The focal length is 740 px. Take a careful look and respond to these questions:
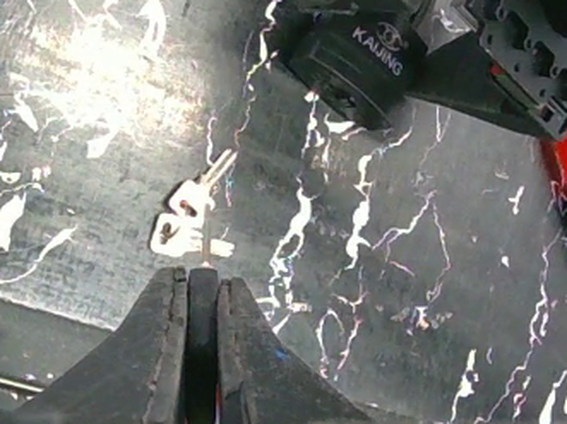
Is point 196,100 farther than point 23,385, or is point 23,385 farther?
point 196,100

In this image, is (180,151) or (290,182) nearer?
(180,151)

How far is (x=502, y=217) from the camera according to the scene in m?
0.422

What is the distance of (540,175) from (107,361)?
1.244 ft

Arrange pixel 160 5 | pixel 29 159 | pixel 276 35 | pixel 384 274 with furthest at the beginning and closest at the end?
pixel 384 274
pixel 276 35
pixel 160 5
pixel 29 159

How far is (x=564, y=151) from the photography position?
16.77 inches

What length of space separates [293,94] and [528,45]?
0.382 ft

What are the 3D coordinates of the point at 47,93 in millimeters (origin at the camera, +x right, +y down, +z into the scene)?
(-101, -51, 309)

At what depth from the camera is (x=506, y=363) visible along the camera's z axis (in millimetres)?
430

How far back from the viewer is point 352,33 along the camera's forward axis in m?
0.341

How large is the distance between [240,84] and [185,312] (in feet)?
0.793

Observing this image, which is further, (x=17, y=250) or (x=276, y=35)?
(x=276, y=35)

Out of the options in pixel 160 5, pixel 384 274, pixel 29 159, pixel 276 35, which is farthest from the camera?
pixel 384 274

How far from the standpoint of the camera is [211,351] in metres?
0.116

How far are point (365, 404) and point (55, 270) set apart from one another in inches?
6.92

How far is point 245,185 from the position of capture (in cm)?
35.2

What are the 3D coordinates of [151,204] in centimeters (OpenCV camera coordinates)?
(-6.0, -0.4, 33.2)

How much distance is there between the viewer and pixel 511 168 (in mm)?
423

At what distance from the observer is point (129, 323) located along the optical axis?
4.33 inches

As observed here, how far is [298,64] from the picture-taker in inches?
13.77

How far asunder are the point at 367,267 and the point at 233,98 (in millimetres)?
112

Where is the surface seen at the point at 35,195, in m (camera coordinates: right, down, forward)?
(-0.106, -0.007, 0.309)

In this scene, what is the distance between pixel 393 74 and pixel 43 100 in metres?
0.162
